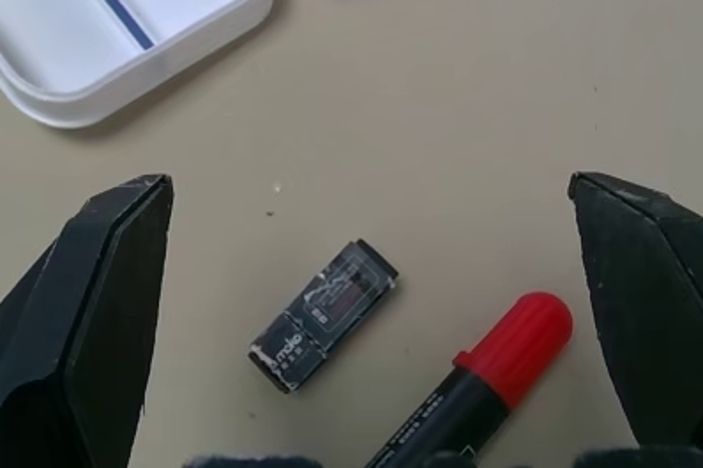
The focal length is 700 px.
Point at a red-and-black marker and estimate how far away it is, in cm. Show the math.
Location: (491, 380)
Edge pixels: (451, 375), (504, 418)
Apparent size = sqrt((504 - 451)^2 + (418 - 375)^2) = 68 px
Real size: about 1.7 cm
Distance = focal length * real size / apparent size = 700 * 1.7 / 68 = 17.5 cm
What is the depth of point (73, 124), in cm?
20.3
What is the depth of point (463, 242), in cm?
20.4
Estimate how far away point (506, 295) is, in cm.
20.0
